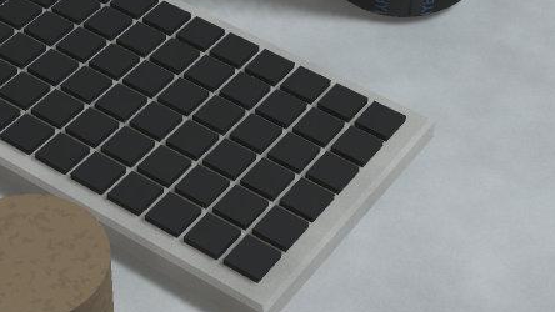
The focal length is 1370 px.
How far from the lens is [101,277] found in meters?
0.237

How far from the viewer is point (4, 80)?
1.933 feet

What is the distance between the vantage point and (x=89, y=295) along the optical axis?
9.22 inches

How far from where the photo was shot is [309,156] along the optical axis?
22.16 inches

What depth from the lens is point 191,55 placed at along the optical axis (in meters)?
0.604

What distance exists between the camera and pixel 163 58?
60.2 cm

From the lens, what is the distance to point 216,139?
570mm
